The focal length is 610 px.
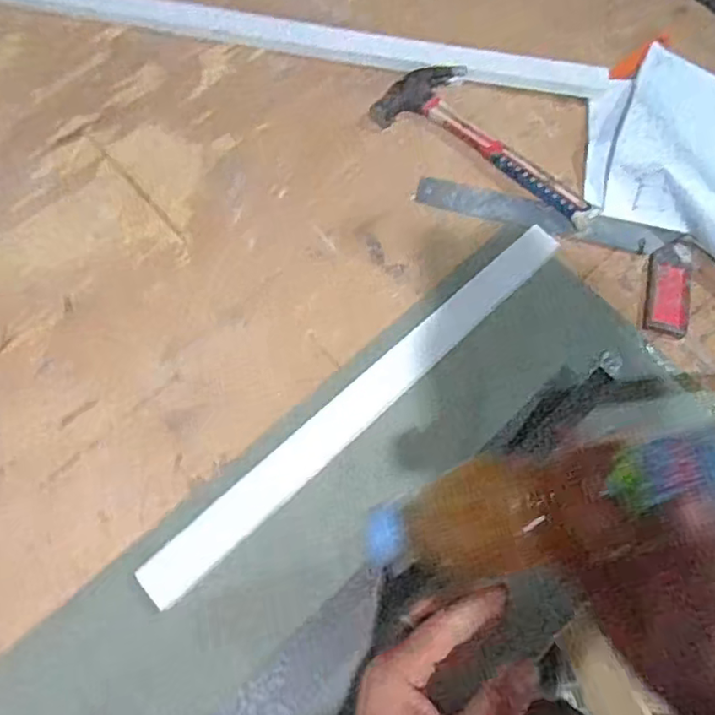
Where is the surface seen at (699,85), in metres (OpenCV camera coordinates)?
(0.415, -0.330, 0.707)

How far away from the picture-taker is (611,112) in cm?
66.6

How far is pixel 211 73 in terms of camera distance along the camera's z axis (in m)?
0.719

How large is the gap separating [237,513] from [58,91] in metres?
0.532

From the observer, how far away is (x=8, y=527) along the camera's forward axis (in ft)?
1.834

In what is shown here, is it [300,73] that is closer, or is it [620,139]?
[620,139]

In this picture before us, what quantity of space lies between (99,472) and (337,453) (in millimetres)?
217

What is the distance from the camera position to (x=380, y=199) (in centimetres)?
66.4

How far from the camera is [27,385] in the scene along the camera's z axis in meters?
0.599

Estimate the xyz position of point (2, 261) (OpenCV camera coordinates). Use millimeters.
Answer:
(-358, -98, 636)

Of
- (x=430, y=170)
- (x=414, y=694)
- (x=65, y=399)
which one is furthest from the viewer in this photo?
(x=430, y=170)

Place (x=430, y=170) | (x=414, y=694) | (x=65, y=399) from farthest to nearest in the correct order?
(x=430, y=170) → (x=65, y=399) → (x=414, y=694)

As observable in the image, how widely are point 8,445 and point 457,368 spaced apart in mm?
421

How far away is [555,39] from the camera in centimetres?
72.5

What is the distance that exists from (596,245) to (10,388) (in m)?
0.601

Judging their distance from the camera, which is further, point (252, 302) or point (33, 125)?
point (33, 125)

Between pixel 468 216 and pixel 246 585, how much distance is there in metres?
0.421

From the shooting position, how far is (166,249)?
2.131ft

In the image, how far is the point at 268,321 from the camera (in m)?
0.624

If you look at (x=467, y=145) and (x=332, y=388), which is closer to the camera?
(x=332, y=388)

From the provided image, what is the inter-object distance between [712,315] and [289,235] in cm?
45.1

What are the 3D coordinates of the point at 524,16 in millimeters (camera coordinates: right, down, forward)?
(208, -425, 733)

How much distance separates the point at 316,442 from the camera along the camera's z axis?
1.851ft
